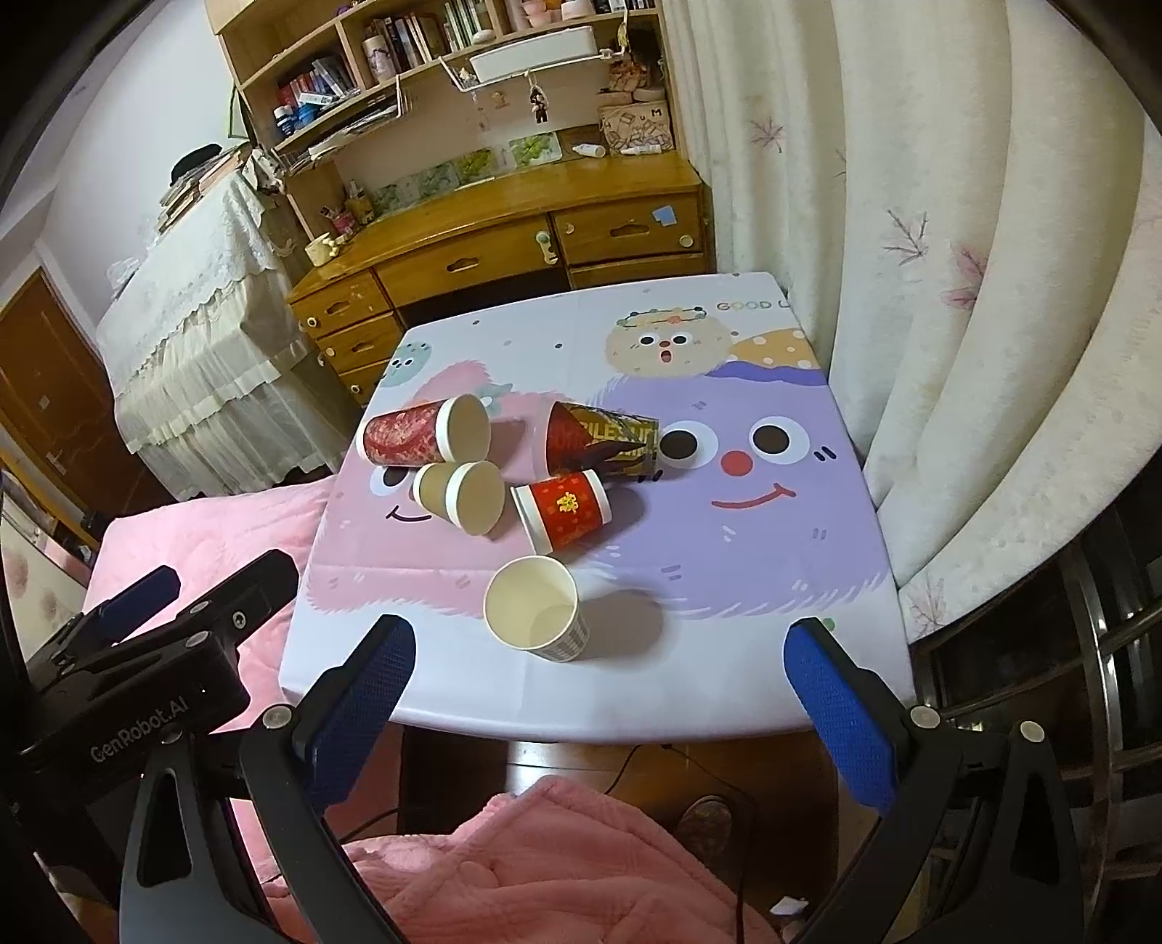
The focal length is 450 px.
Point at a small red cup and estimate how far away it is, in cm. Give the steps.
Position in the image: (563, 509)
Edge pixels: (522, 524), (605, 492)
Size in the image = √((605 − 522)² + (524 − 492)²) = 89 px
Physical size ≈ 9.0 cm
Distance from the camera = focal length × physical size / size in the image = 450 × 9.0 / 89 = 45.5 cm
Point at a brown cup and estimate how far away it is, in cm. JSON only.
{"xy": [461, 490], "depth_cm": 46.6}
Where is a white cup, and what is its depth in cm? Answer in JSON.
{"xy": [534, 609], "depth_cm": 39.4}
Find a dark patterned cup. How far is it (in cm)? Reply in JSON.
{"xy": [603, 440], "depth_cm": 47.5}
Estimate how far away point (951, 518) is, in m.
0.289
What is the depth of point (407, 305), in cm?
133.5
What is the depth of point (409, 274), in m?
1.236
